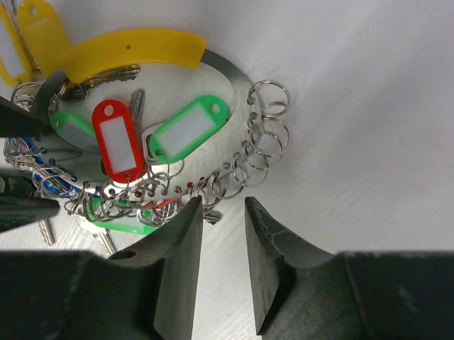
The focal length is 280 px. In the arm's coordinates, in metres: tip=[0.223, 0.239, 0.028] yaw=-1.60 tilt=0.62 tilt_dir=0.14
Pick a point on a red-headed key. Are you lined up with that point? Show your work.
Red-headed key: at (122, 156)
Going straight down, the gripper lands at: (227, 189)
Gap right in the picture ≈ -0.059 m
Gap up in the picture ≈ 0.022 m
Picture right, in the arm's axes = (cos(yaw), sin(yaw)) = (cos(-1.60), sin(-1.60)) = (-0.029, -1.000)
Picture up, in the arm's axes = (-sin(yaw), cos(yaw)) = (1.000, -0.029)
Move = gap right · picture right + gap up · picture up = -0.059 · (-0.029, -1.000) + 0.022 · (1.000, -0.029) = (0.024, 0.058) m
New position = tip + move = (0.223, 0.239) + (0.024, 0.058) = (0.247, 0.297) m
Length of the move = √(0.024² + 0.058²) = 0.063 m
Lined up (within 0.02 m)? 0.063 ≥ 0.02, so no
